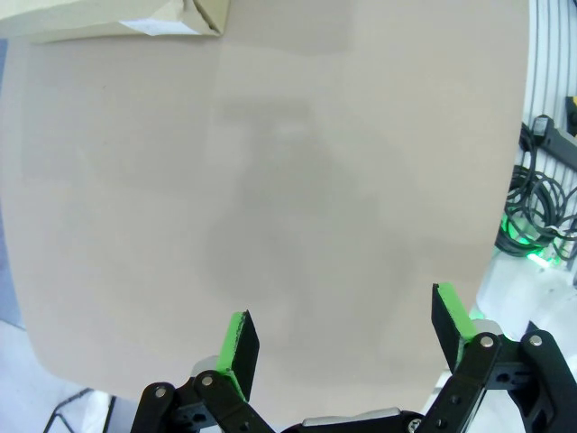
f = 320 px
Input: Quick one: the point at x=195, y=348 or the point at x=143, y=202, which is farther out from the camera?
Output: point at x=195, y=348
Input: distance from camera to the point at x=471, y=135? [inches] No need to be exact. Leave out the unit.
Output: 11
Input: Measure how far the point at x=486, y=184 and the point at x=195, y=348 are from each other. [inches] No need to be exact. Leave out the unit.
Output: 14
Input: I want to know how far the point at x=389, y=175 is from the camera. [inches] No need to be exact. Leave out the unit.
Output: 11
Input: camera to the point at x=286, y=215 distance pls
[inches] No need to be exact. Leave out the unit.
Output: 12
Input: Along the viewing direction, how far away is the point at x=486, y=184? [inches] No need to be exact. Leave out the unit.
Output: 12
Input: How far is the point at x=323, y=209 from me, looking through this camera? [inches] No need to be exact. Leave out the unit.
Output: 12
